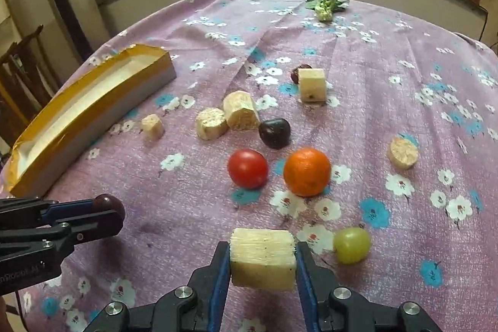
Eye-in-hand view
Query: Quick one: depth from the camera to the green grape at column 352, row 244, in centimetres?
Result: Approximately 13.9 cm.
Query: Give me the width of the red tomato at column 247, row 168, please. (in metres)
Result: Something like 0.032 m.
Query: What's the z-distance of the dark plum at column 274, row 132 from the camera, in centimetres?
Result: The camera is 19.4 cm from the dark plum at column 274, row 132.
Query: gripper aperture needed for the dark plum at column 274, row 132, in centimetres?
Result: 2.7 cm
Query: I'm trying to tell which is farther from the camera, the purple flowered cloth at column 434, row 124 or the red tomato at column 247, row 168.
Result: The purple flowered cloth, it's more distant.
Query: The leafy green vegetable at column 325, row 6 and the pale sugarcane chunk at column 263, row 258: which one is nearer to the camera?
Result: the pale sugarcane chunk
